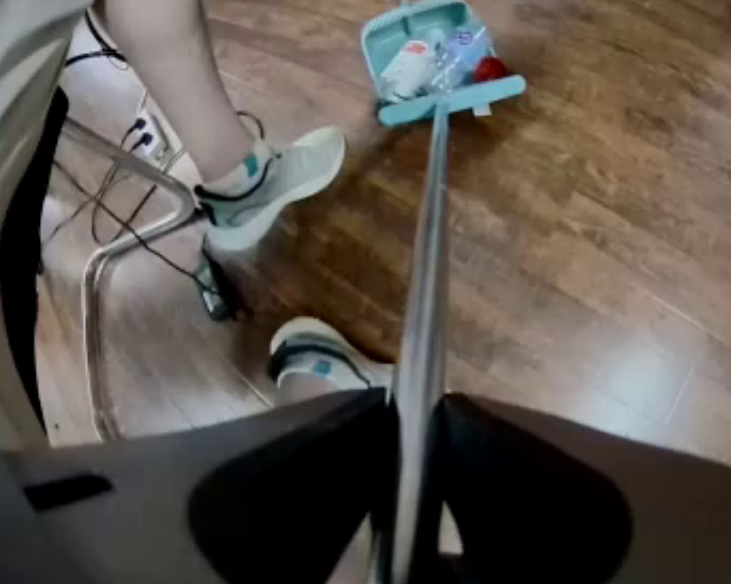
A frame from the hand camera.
[request] Which is nearer in depth, the point at 529,362 or the point at 293,35?
[reply] point at 529,362
[request] Okay, the point at 182,351 versus the point at 152,180: which one's closer to the camera?
[reply] point at 152,180
[request] Is the point at 287,103 nearer than 50 in to the camera or not?
[reply] yes
